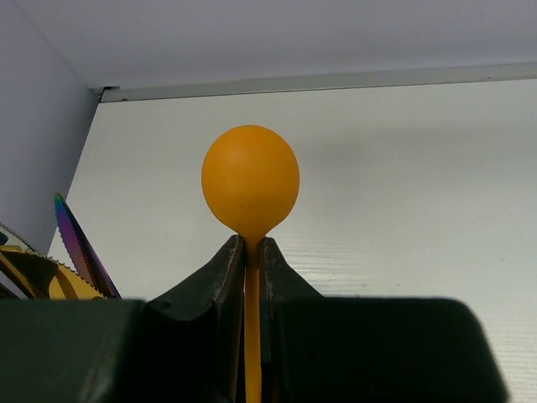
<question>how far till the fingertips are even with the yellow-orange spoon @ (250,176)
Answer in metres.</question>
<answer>0.009 metres.</answer>
